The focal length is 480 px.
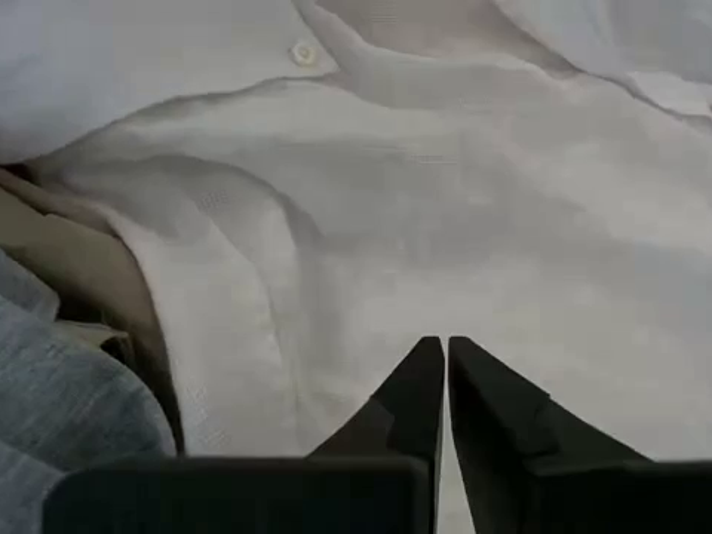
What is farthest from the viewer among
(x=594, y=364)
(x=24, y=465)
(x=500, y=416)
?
(x=594, y=364)

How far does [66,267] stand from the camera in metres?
0.130

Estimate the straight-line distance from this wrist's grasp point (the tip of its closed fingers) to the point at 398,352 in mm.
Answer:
63

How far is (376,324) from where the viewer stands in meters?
0.170

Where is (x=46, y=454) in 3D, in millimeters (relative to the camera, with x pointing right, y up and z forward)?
(-63, -39, 103)

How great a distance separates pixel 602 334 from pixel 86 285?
0.194 meters

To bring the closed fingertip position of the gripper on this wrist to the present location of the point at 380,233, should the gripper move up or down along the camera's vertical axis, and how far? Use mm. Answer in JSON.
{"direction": "up", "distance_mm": 33}

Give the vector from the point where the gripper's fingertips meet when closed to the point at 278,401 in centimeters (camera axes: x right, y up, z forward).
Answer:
(-4.2, -1.8, 3.1)

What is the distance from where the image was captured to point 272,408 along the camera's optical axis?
0.137m

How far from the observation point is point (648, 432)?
0.630 ft

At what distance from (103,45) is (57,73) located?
0.61 inches

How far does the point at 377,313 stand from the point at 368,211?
0.127 feet

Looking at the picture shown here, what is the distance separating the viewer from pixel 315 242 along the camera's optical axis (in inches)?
6.73

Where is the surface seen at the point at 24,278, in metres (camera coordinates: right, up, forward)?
(-0.079, -0.003, 0.122)

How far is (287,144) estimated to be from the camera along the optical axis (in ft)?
0.564

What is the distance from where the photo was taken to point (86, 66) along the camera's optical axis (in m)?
0.146

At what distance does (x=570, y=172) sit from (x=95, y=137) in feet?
0.615

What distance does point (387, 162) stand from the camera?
187mm

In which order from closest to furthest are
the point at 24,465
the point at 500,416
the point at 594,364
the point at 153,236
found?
the point at 500,416 → the point at 24,465 → the point at 153,236 → the point at 594,364

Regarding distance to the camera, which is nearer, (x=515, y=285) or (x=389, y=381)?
(x=389, y=381)

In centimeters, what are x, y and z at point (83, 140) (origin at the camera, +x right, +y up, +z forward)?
(-8.2, 3.8, 15.3)

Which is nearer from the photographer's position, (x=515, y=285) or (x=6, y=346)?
(x=6, y=346)

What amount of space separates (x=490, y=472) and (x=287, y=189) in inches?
4.89

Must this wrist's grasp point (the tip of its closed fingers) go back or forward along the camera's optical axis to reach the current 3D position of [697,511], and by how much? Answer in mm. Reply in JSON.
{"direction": "back", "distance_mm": 75}

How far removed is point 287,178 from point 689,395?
19.9 cm

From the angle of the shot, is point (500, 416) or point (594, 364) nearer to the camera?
point (500, 416)

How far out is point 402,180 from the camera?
0.187 m
